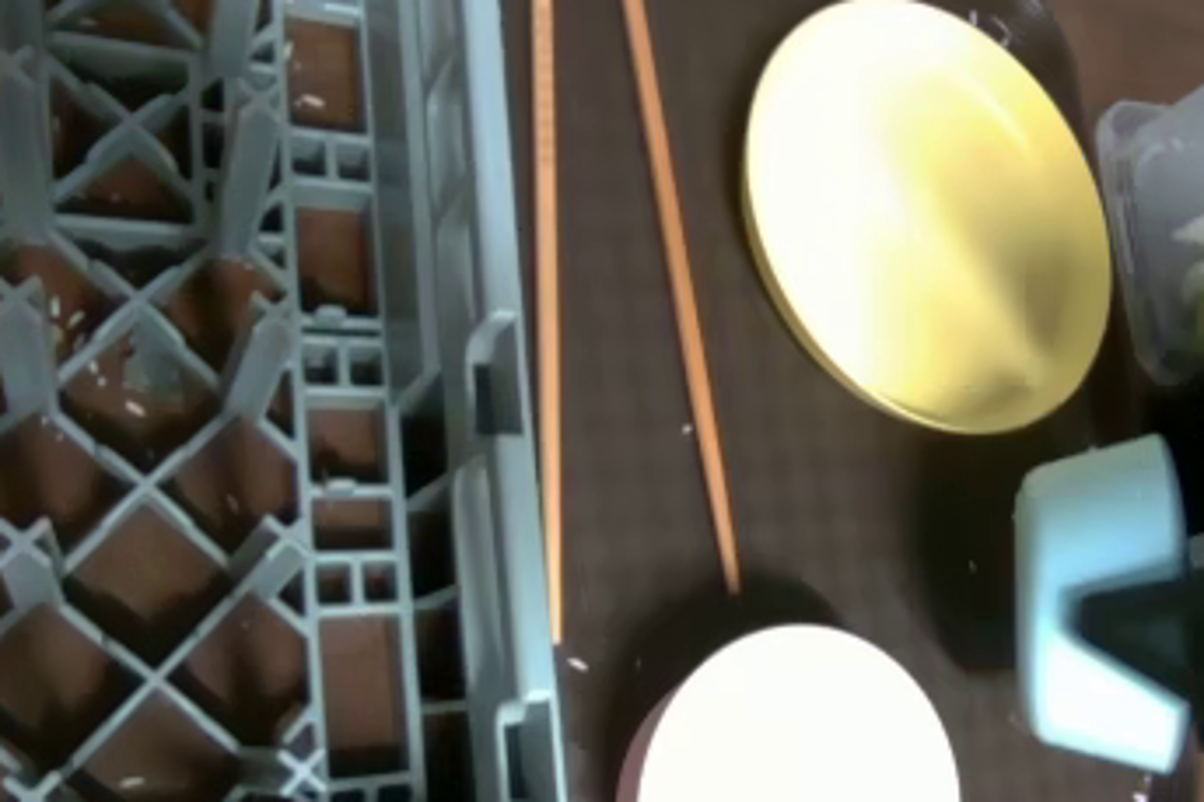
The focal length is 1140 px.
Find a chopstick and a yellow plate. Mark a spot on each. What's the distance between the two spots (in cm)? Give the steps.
Chopstick: at (708, 450), depth ≈ 41.4 cm
Yellow plate: at (918, 180), depth ≈ 47.9 cm
Gap in the image plane ≈ 15.0 cm
Depth gap = 47.9 - 41.4 = 6.5 cm
Total distance = sqrt(gap in the image plane^2 + depth gap^2) = sqrt(15.0^2 + 6.5^2) = 16.3 cm
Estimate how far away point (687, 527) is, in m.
0.407
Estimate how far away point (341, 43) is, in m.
0.368
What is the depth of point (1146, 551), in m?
0.357
